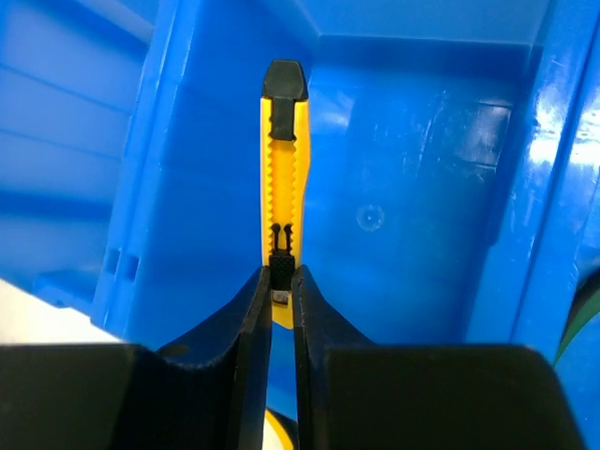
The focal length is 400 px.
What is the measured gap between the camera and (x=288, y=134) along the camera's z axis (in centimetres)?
11.9

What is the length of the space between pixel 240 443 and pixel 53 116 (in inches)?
11.12

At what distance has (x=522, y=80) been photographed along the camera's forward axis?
208 mm

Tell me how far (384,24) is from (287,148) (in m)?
0.143

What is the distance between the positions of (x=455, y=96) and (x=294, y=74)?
145mm

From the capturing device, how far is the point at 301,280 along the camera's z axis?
0.127 metres

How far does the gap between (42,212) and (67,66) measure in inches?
4.09

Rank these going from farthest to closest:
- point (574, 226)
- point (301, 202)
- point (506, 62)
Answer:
point (506, 62)
point (301, 202)
point (574, 226)

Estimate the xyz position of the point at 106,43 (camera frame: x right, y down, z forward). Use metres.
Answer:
(-0.144, -0.135, 0.291)

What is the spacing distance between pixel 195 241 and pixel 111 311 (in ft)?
0.165

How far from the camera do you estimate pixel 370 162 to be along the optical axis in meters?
0.242

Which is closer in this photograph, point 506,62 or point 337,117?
point 506,62

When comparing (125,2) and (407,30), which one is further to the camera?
(125,2)

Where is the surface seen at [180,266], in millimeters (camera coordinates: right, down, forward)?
(-58, 20, 193)

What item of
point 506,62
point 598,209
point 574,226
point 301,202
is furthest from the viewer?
point 506,62

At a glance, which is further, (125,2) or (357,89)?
(125,2)

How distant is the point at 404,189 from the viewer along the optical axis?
233mm

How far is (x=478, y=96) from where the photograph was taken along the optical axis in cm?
21.9

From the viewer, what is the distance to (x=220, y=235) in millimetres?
218

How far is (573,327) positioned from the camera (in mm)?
181

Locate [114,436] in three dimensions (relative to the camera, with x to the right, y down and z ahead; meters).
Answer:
(-0.014, 0.016, 0.029)

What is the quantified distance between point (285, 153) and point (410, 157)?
0.427 ft

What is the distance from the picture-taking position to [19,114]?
25.0 centimetres
